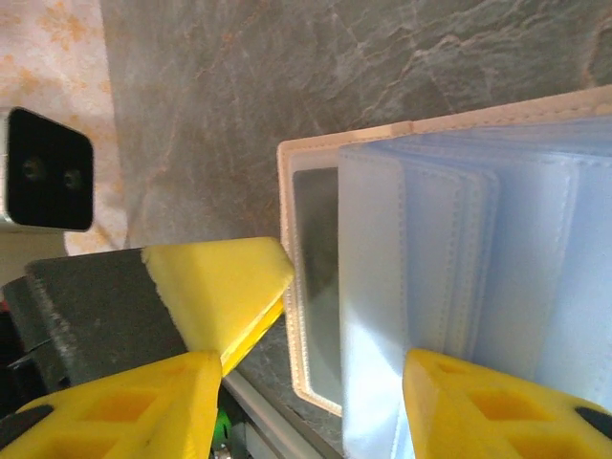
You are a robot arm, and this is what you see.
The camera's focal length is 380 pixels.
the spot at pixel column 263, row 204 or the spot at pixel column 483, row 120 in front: The spot at pixel column 483, row 120.
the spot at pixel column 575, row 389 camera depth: 7.2 centimetres.
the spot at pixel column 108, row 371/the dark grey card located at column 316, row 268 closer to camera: The spot at pixel column 108, row 371.
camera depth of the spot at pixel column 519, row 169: 7.0 centimetres.
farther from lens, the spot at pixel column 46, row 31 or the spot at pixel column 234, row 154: The spot at pixel column 46, row 31.
